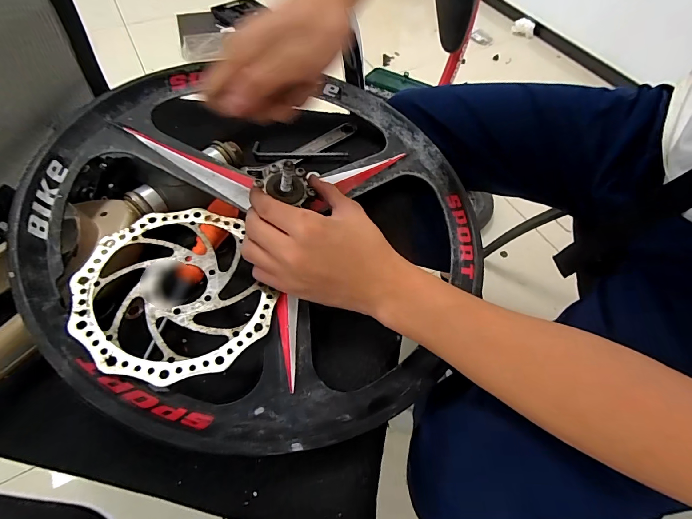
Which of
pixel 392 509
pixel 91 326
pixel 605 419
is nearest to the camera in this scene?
pixel 605 419

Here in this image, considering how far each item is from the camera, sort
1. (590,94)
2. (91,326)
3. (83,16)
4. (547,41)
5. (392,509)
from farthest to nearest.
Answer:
(547,41) > (83,16) > (392,509) > (590,94) > (91,326)

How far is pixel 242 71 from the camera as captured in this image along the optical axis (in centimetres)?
23.3

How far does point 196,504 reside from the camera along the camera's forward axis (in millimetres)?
261

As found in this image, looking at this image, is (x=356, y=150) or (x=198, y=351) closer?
(x=198, y=351)

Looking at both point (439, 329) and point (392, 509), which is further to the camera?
point (392, 509)

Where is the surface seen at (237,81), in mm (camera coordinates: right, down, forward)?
(-73, -119, 235)

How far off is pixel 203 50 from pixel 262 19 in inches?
49.56

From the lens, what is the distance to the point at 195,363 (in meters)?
0.255

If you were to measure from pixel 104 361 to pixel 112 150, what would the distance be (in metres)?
0.200

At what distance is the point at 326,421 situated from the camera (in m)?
0.262

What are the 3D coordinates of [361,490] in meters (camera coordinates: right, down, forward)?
(0.012, 0.174, 0.264)

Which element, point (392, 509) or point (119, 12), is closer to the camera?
point (392, 509)

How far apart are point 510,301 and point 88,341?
0.856 m

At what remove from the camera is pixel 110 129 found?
338 mm

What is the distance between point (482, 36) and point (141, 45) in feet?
4.821

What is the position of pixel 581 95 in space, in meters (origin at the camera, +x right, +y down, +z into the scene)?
(0.293, -0.204, 0.437)

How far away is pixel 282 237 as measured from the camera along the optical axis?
26.3 cm

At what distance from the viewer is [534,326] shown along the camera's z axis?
9.63 inches

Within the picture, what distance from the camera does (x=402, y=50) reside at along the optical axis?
1.445 meters

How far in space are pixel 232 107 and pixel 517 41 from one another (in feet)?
5.602

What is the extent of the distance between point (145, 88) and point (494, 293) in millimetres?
828

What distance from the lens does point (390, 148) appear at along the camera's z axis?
423 mm
